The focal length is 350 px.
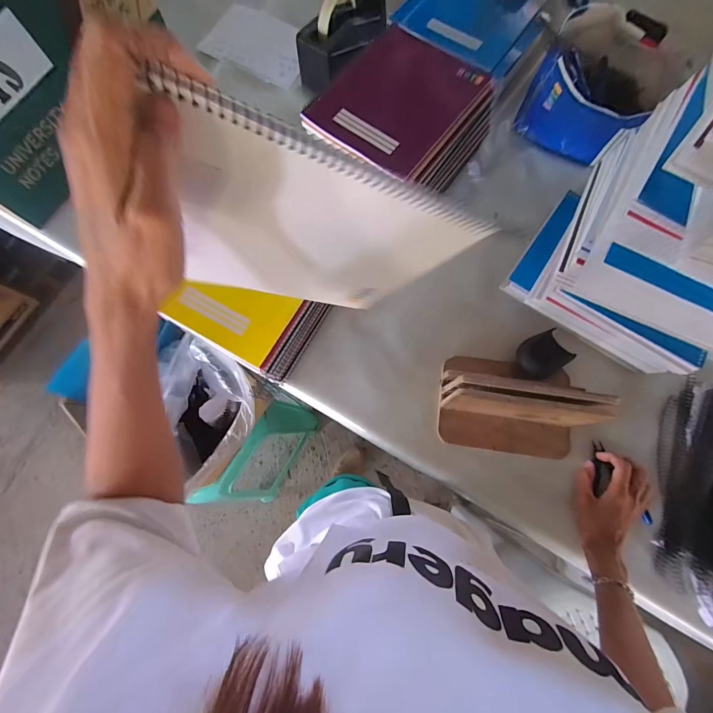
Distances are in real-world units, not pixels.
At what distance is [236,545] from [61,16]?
129.9cm

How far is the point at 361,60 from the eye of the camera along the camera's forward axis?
1.853ft

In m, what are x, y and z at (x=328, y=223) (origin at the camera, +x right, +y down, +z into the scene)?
(-0.022, -0.104, 0.274)

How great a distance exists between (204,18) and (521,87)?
2.036ft

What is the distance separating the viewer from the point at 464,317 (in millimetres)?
614

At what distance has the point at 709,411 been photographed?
1.739 feet

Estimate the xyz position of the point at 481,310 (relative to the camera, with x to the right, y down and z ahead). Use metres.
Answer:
(0.222, -0.082, 0.623)

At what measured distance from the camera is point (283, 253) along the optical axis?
30.9 centimetres

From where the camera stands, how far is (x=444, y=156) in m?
0.540

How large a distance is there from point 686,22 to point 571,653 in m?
1.301

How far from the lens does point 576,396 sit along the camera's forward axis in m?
0.435

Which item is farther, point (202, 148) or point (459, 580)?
point (459, 580)

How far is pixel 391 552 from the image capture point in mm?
266

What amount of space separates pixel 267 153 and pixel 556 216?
1.645ft

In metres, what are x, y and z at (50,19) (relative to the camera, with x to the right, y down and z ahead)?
(-0.413, -0.454, 0.474)

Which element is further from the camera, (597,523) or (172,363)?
(172,363)

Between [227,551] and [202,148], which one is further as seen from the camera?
[227,551]

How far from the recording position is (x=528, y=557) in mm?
830

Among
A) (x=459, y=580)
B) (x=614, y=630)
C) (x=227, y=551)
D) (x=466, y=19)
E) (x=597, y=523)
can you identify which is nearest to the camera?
(x=459, y=580)

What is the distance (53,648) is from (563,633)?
0.315 m

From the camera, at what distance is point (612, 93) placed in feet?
2.090

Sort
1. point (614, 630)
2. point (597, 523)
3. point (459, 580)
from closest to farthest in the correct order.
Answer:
1. point (459, 580)
2. point (614, 630)
3. point (597, 523)

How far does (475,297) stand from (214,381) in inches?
19.13
